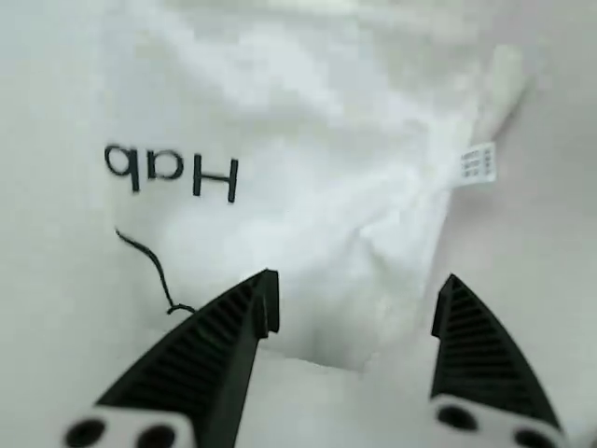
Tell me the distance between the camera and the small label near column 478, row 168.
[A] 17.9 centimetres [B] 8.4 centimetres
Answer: A
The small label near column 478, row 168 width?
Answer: 1.5 centimetres
